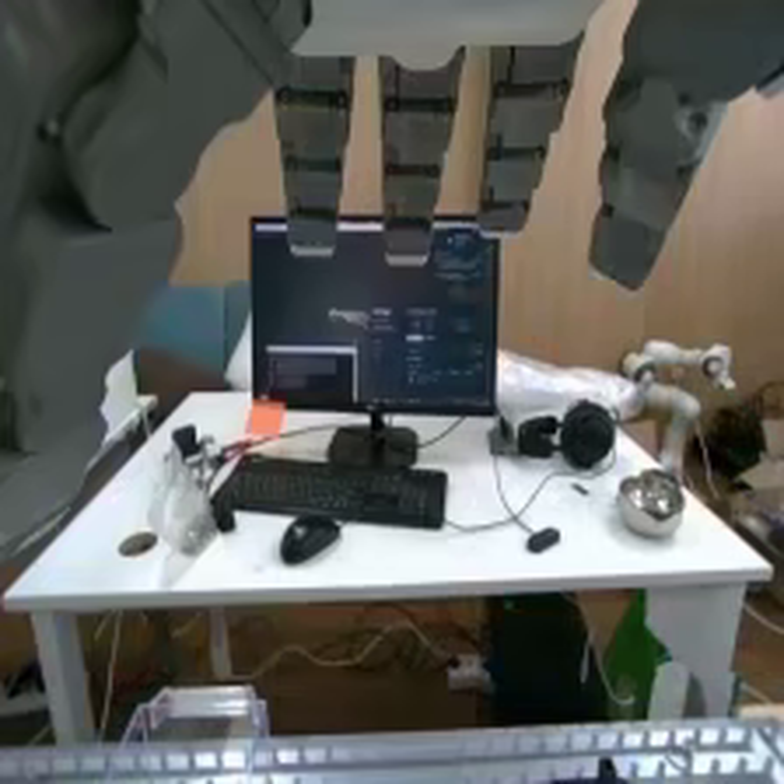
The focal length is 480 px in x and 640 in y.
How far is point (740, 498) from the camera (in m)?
2.050
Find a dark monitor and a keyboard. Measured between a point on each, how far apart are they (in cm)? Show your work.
Dark monitor: at (348, 330), depth ≈ 105.9 cm
Keyboard: at (386, 495), depth ≈ 92.7 cm
Difference in the image plane ≈ 26.6 cm
Depth difference = 105.9 - 92.7 = 13.2 cm
Total distance = sqrt(difference in the image plane^2 + depth difference^2) = sqrt(26.6^2 + 13.2^2) = 29.7 cm
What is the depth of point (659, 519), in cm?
82.6
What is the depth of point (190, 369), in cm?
219.3
